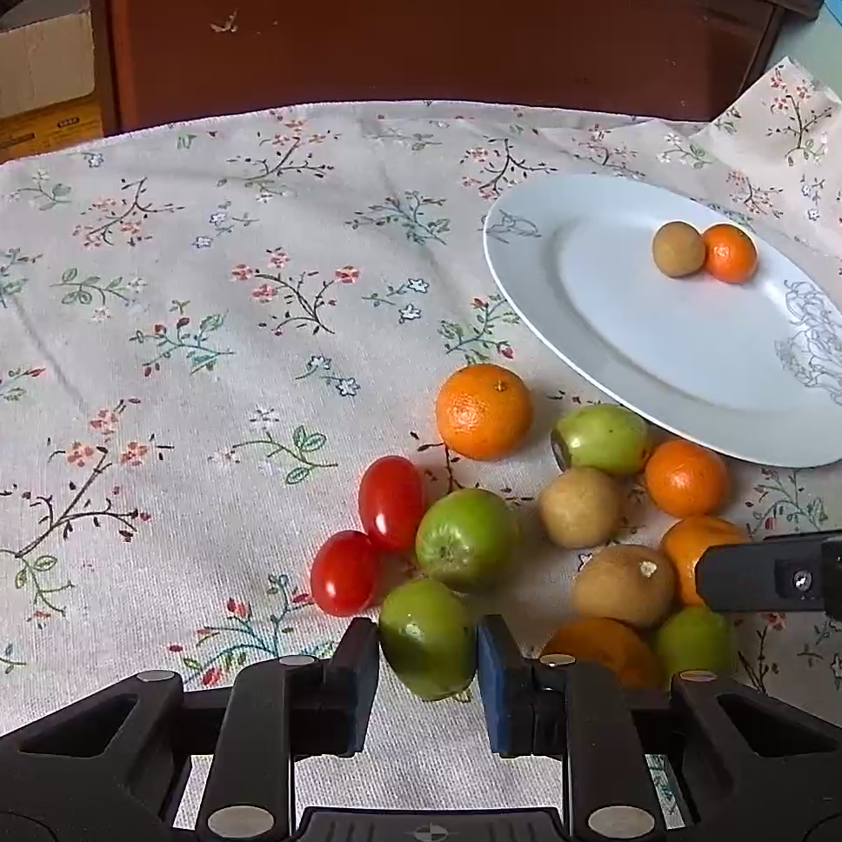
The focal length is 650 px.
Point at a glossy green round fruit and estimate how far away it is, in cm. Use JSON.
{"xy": [427, 640], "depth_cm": 14.8}
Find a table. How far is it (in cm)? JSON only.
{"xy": [83, 397], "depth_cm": 21.2}
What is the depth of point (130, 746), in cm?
7.2
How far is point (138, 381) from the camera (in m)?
0.22
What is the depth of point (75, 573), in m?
0.17
